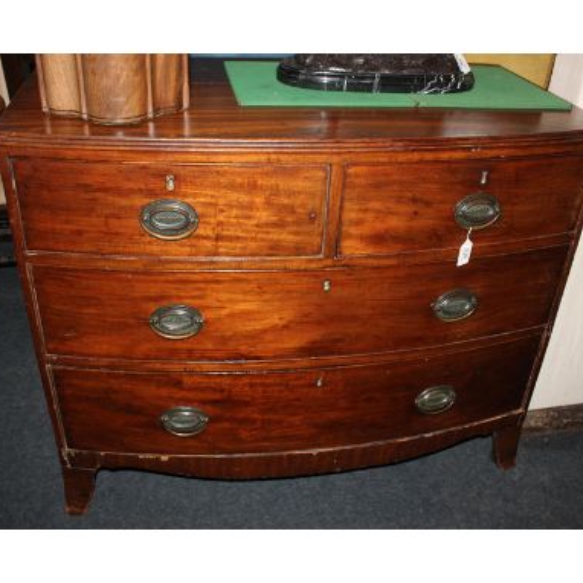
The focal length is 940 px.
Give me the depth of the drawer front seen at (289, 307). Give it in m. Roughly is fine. 1.8 m
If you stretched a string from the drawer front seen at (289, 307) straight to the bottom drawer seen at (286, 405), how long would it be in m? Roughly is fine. 0.2 m
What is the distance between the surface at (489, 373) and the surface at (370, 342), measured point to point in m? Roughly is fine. 0.3 m
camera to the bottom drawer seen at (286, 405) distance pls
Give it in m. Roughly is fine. 1.9 m
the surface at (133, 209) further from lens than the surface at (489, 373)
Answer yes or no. No
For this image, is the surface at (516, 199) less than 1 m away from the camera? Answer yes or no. No
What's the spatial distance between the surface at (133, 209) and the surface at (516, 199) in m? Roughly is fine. 0.7 m
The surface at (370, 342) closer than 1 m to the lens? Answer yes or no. No
